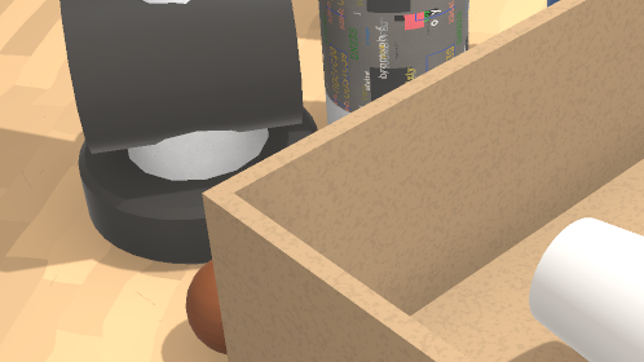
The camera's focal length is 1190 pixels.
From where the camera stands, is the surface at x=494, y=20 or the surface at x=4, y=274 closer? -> the surface at x=4, y=274
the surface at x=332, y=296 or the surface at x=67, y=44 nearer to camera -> the surface at x=332, y=296
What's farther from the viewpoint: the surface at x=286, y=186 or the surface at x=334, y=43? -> the surface at x=334, y=43
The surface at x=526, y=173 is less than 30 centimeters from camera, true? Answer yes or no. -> no
